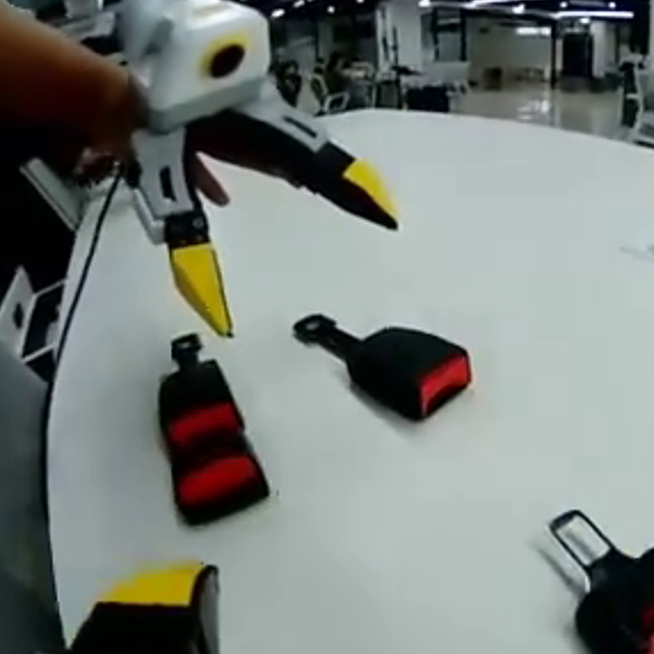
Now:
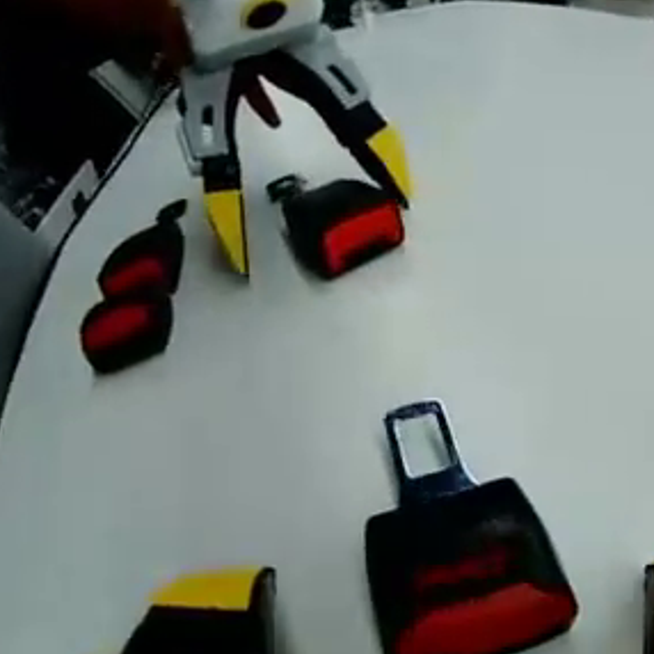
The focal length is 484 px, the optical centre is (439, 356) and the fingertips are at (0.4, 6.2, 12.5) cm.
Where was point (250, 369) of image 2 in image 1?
[380, 506]
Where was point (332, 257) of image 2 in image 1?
[423, 404]
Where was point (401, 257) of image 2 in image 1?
[469, 395]
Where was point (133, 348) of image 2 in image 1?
[238, 497]
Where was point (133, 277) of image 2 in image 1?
[201, 425]
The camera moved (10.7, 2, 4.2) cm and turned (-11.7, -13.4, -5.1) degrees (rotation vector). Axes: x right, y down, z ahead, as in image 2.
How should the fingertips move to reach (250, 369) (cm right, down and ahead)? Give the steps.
Match in image 1: (380, 506)
Lens distortion: small
Corrected for the turn = (380, 506) rotated by (11.7, 13.4, 5.1) degrees = (486, 402)
Parallax in x = 486 - 250 = 236 px
Pixels from centre = 486 - 439 = 47 px
Depth = (focal length × move right - pixels from centre × move ahead) / parallax = (484 × 10.7 - 47 × 4.2) / 236 = (5178.8 - 197.4) / 236 = 4981.4 / 236 = 21.1 cm
Right of the camera ≈ -8.7 cm
Down from the camera ≈ 0.6 cm
From the fingertips = (right, down, depth) - fingertips = (-8.7, 0.6, 21.1) - (0.4, 6.2, 12.5) = (-9.1, -5.6, 8.6) cm
Is that point where the fingertips would close? no
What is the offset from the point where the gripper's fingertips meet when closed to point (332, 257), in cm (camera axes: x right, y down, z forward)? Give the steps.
Match in image 1: (423, 404)
Lens distortion: small
Corrected for the turn = (423, 404) rotated by (11.7, 13.4, 5.1) degrees = (538, 308)
Parallax in x = 538 - 332 = 206 px
Pixels from centre = 538 - 439 = 99 px
Depth = (focal length × move right - pixels from centre × move ahead) / parallax = (484 × 10.7 - 99 × 4.2) / 206 = (5178.8 - 415.8) / 206 = 4763 / 206 = 23.1 cm
Right of the camera ≈ -5.3 cm
Down from the camera ≈ -4.9 cm
From the fingertips = (right, down, depth) - fingertips = (-5.3, -4.9, 23.1) - (0.4, 6.2, 12.5) = (-5.7, -11.1, 10.6) cm
Is that point where the fingertips would close? no
